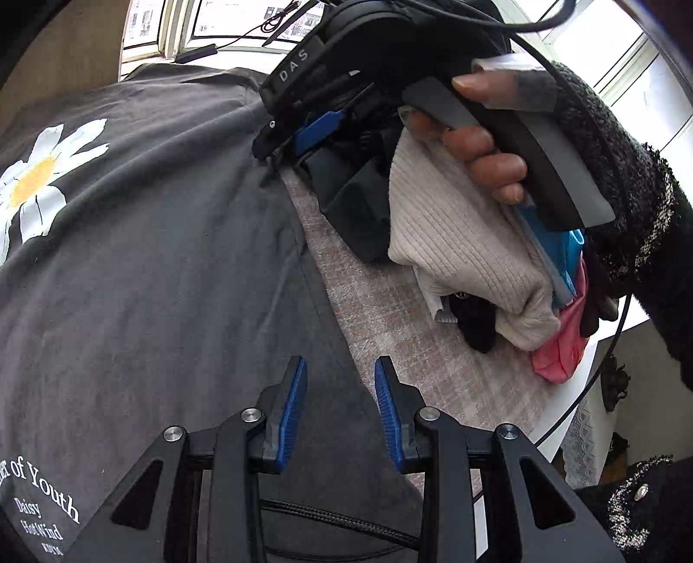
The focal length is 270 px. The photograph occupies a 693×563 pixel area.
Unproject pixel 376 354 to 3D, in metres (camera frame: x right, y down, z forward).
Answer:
(0.024, 0.041, 0.176)

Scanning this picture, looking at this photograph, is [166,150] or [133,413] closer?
[133,413]

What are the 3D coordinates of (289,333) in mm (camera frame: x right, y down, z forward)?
(-31, 24, 158)

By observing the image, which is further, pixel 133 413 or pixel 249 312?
pixel 249 312

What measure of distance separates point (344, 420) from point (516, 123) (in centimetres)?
17.7

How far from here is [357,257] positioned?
20.2cm

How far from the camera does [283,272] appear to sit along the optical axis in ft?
0.569

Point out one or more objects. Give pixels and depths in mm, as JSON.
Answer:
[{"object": "grey-pink cloth", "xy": [390, 312], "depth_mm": 194}, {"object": "cream ribbed knit", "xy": [459, 243], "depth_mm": 133}, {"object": "dark grey T-shirt", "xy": [143, 260], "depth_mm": 129}]

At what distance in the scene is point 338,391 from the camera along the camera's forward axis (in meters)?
0.155

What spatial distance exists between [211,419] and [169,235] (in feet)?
0.377

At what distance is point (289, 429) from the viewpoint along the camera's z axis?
7.7 centimetres

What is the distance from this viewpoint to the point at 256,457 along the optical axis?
63 millimetres

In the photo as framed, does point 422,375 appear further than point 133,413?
Yes

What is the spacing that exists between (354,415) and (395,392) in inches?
2.85

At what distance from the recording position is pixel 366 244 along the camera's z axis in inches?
7.37

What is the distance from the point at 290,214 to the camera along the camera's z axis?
0.630ft

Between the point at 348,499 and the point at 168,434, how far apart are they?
0.116 m

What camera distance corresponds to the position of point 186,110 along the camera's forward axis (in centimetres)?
19.2
